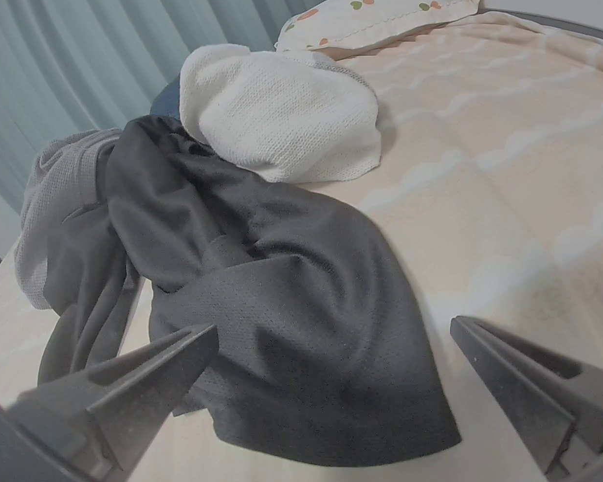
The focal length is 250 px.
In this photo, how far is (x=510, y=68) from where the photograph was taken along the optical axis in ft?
0.582

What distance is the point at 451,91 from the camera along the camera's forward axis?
0.623ft

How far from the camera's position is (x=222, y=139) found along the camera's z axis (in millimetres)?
174

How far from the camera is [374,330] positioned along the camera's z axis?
0.310 ft

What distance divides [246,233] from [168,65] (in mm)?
1459

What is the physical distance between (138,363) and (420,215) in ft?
0.456

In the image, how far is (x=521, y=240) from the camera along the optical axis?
0.093m

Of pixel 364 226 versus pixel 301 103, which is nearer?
pixel 364 226

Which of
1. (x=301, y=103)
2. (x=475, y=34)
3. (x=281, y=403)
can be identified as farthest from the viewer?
(x=475, y=34)

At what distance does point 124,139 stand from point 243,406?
217 millimetres

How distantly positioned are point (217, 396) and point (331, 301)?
0.064 m

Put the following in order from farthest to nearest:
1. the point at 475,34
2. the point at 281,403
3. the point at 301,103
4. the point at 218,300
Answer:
the point at 475,34
the point at 301,103
the point at 218,300
the point at 281,403

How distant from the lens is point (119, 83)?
3.598 feet

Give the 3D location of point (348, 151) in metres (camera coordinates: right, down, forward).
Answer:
(0.031, -0.059, 0.160)

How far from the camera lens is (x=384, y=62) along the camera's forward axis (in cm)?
29.3

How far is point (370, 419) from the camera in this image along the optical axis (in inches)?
3.13

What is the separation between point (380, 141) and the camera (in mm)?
164

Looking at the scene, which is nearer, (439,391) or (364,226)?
(439,391)

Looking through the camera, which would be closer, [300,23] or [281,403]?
[281,403]

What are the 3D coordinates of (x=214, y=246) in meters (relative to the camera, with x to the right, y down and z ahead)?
(-0.049, 0.004, 0.141)

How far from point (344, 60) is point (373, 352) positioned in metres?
0.438

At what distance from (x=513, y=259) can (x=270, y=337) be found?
0.112m

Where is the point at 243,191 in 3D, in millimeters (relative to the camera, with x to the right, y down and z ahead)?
(-40, -33, 169)
